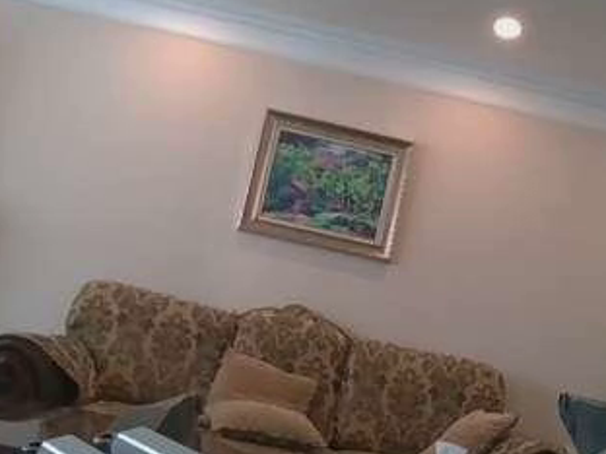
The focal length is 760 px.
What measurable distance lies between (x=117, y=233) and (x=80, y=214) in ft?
0.678

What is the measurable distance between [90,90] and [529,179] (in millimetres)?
2312

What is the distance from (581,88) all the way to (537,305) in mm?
1188

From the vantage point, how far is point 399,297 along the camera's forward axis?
150.14 inches

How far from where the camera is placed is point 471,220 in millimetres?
3896

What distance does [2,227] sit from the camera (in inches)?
149.03

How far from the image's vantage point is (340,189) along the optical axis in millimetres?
3878

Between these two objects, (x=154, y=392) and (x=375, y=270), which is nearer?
(x=154, y=392)

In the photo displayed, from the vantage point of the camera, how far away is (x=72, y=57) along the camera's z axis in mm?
3949

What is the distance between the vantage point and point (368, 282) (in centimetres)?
382.3

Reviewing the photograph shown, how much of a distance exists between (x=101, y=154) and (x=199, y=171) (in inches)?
19.32

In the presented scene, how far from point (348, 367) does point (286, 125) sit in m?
1.281

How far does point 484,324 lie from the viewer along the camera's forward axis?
12.487 ft

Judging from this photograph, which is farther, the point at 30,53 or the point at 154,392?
the point at 30,53

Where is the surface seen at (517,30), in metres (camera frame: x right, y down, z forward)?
(1.019, -0.936, 3.556)

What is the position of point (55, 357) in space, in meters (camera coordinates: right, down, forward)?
(-0.914, 0.487, 2.859)

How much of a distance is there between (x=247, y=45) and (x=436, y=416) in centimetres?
210.1

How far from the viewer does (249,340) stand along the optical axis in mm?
3476

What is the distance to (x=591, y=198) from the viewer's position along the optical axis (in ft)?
12.936

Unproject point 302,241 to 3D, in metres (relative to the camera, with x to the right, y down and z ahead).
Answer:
(0.000, 0.074, 3.838)

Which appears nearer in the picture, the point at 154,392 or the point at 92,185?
the point at 154,392
